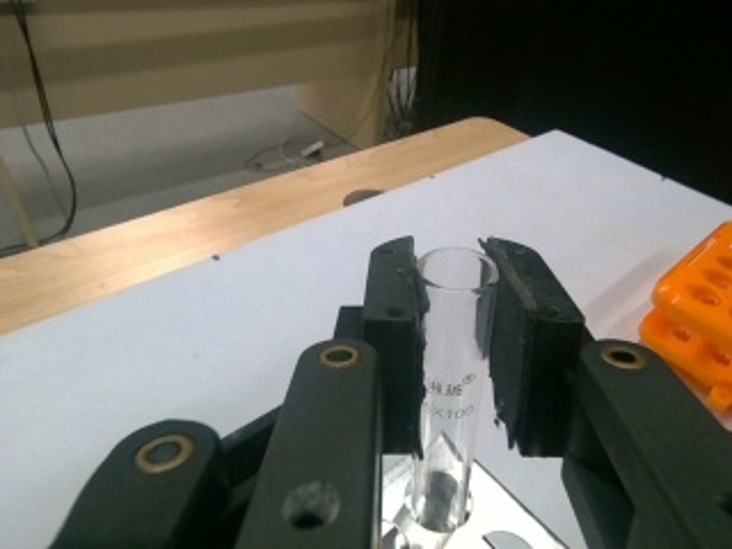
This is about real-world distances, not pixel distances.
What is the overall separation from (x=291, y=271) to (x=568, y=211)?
0.232 m

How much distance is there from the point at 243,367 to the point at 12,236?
1.517 m

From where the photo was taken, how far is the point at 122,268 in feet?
1.138

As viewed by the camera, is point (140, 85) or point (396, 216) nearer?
point (396, 216)

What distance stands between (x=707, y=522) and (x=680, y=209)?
0.444 m

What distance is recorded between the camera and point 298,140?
1988mm

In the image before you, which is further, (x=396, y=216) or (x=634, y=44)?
(x=634, y=44)

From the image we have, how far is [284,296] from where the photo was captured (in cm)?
30.2

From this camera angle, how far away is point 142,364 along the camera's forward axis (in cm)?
25.7

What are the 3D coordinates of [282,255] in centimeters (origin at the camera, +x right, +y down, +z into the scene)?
(-5.5, -1.3, 33.4)

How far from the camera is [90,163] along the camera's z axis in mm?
1749

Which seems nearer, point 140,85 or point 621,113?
point 621,113

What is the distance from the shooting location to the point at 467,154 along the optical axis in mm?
516

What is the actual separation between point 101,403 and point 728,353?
30.2 cm

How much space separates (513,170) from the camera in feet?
1.469

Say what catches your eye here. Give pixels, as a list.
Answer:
- glass test tube (449, 344)

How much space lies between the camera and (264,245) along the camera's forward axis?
1.117 ft

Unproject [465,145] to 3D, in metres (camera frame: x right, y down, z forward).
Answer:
(0.108, -0.140, 0.533)
